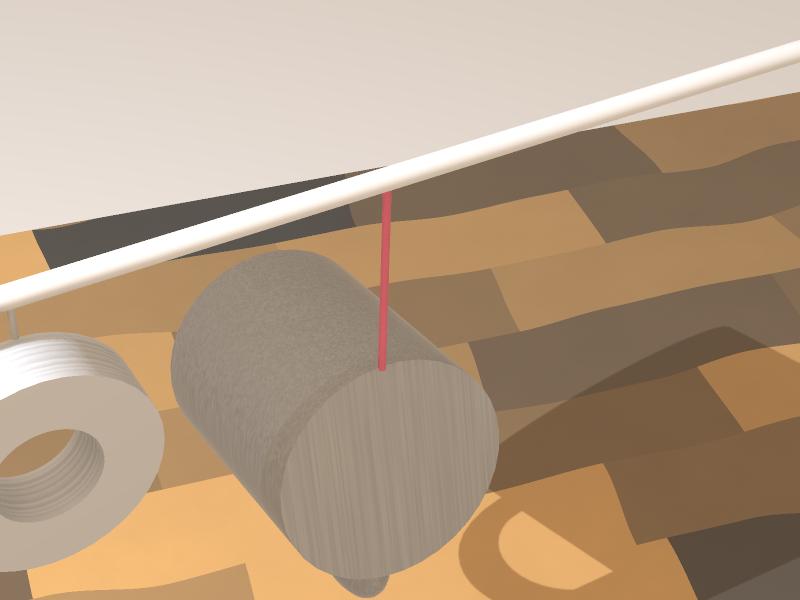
(1) Where along the depth axis is the mug at (334, 416), counting from the camera?
(A) 1.026 m (B) 0.530 m
Solution: B
(2) Estimate the real-world distance between the mug at (334, 416) and the spot at (426, 519).
(A) 0.028 m (B) 0.057 m
Solution: B
(3) Estimate the camera's range to the spot at (426, 519).
(A) 1.180 m (B) 0.565 m
Solution: B
(4) Let me know how far beyond the spot at (404, 342) the spot at (240, 158) sits along the viewing direction.
(A) 0.386 m (B) 0.814 m (C) 1.718 m
Solution: C
(5) closest to cam between the spot at (296, 535) and the spot at (242, 47)?
(A) the spot at (242, 47) (B) the spot at (296, 535)
Solution: B
(6) Quick sanity check: the spot at (473, 459) more than 1 m out from the camera?
(A) No (B) Yes
Solution: A
